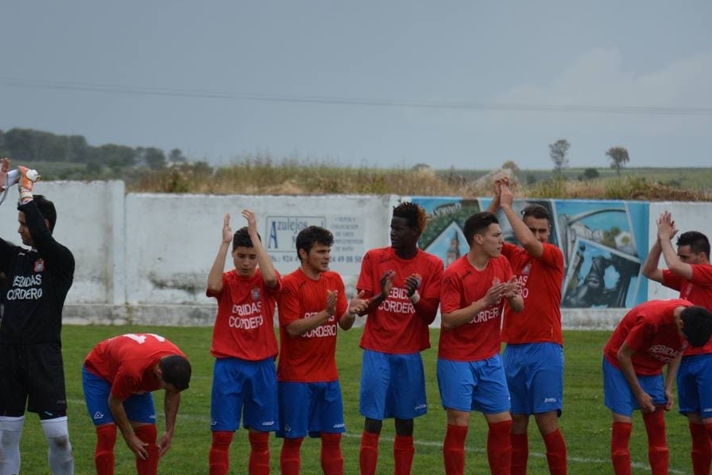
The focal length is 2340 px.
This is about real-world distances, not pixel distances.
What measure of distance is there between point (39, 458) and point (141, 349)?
636 centimetres

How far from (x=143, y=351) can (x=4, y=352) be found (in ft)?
3.35

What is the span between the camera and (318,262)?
701 inches

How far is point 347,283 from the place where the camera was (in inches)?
2151

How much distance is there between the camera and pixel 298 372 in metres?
17.6

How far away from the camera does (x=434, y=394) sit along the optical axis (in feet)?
106

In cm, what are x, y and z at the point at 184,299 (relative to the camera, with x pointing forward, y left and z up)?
(5497, 402, -146)

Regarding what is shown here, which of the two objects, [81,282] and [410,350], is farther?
[81,282]

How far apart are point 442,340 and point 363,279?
0.77 meters

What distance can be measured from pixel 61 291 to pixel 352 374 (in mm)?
18987

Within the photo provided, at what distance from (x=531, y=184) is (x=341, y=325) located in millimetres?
61772

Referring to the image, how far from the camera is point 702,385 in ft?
60.0

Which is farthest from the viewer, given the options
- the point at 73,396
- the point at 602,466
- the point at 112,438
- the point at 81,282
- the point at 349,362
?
the point at 81,282

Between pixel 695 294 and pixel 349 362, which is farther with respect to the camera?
pixel 349 362

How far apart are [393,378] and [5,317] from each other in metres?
3.04

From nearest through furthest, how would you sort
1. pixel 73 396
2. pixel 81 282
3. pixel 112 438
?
pixel 112 438, pixel 73 396, pixel 81 282

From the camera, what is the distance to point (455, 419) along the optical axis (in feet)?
58.1

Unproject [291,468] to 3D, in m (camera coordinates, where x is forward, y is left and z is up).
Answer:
(17.65, 0.48, -1.74)

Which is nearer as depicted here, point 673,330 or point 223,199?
point 673,330

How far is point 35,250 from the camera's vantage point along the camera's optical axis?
17278 millimetres

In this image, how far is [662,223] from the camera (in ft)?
63.6

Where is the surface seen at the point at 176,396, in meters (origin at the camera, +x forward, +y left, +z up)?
(16.40, 1.26, -1.11)

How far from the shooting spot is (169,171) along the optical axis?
2970 inches
